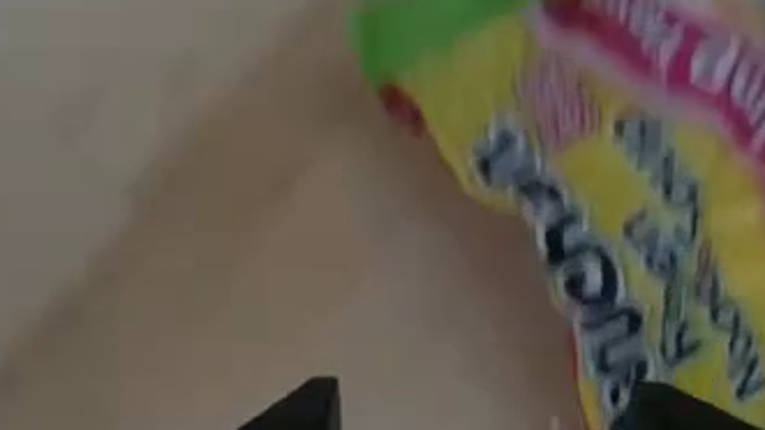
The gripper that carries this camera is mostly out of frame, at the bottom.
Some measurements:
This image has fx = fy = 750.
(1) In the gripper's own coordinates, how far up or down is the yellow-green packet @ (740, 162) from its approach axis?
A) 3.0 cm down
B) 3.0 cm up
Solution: B)
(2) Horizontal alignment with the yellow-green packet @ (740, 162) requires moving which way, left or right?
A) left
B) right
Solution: B)
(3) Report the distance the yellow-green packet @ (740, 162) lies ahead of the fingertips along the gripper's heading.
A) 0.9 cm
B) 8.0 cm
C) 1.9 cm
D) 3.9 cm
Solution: D)
